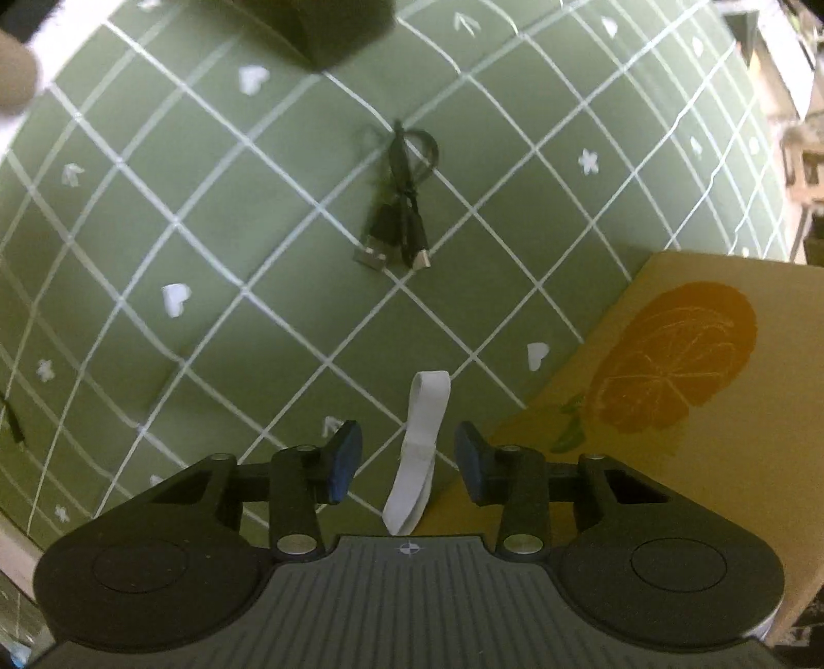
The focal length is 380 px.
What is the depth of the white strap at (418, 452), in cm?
19.5
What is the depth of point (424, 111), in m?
0.149
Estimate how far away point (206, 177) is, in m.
0.139
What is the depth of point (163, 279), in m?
0.144
